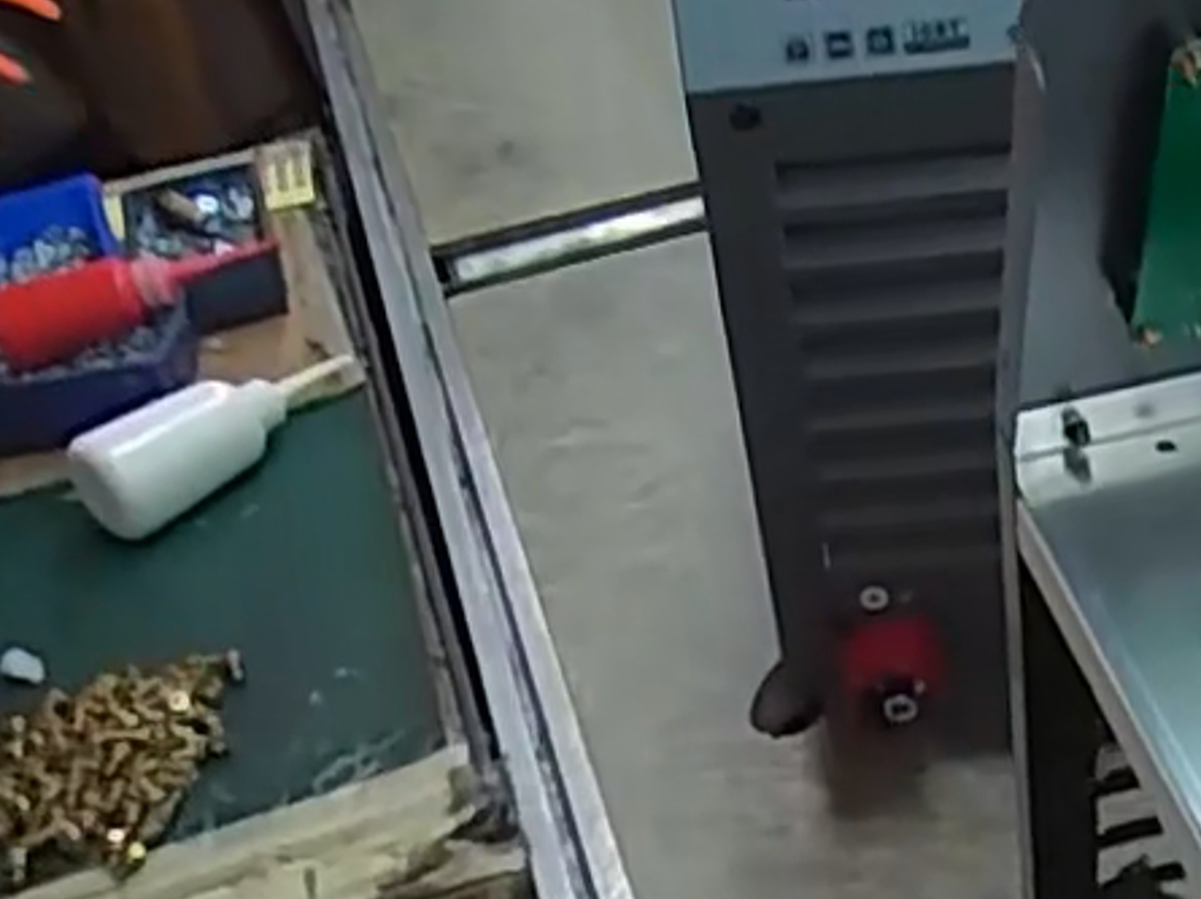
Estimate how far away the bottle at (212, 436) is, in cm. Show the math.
Opposite edges: (80, 501), (358, 371)
Real size ≈ 17.9 cm
Size in the image = √((358 − 80)² + (501 − 371)²) = 307 px
Focal length ≈ 1660 px
Depth = focal length × real size / size in the image = 1660 × 17.9 / 307 = 96.8 cm
